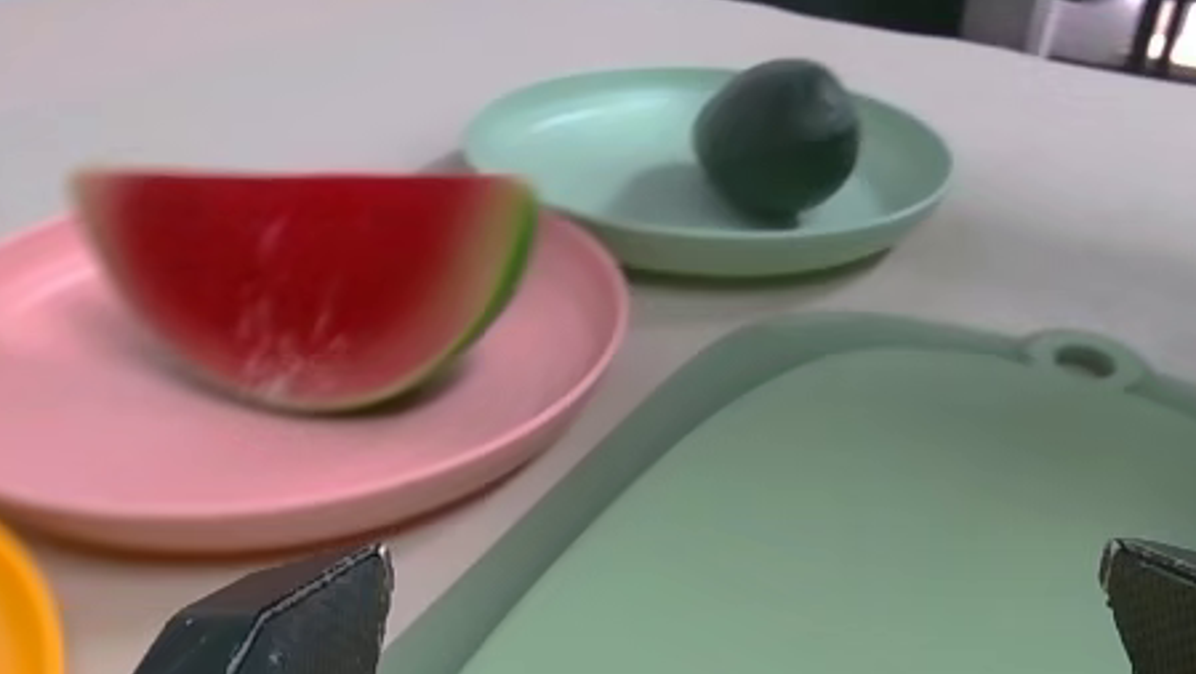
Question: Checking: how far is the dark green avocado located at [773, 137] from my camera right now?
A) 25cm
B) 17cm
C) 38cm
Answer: C

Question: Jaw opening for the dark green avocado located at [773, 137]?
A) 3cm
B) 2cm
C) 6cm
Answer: C

